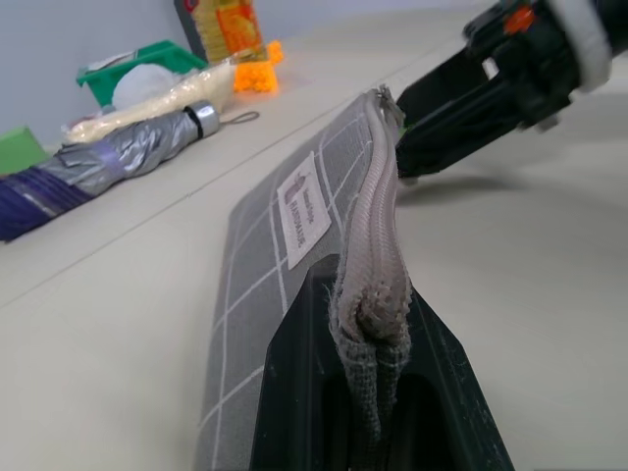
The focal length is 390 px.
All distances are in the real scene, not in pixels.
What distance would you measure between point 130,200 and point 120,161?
4.9 centimetres

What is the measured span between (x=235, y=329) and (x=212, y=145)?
0.290m

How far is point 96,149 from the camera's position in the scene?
1.167 feet

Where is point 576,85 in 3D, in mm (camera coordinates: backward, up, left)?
(-166, 65, -113)

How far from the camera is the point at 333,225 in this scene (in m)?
0.124

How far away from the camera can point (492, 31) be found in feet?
0.562

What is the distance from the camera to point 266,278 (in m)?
0.146

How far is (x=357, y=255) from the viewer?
6.7cm

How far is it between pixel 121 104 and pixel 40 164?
0.139 meters

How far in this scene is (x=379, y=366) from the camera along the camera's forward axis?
5.9 centimetres

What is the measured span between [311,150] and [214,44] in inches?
20.40

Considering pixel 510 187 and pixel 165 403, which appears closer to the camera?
pixel 165 403

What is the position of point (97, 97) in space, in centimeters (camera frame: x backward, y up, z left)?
(-50.6, 18.3, 28.2)

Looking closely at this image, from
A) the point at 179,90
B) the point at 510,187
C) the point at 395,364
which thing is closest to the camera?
the point at 395,364

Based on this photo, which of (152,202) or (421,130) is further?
(152,202)

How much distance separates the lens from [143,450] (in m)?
0.138

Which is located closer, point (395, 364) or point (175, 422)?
point (395, 364)

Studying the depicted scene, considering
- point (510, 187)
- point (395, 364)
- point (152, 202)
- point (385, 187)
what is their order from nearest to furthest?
point (395, 364), point (385, 187), point (510, 187), point (152, 202)

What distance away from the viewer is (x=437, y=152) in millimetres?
196

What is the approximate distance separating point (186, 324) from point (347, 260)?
0.146 metres

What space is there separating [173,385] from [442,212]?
15.8cm

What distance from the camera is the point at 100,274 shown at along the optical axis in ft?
0.835

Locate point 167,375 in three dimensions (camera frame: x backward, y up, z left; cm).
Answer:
(-16.5, -5.9, 6.2)
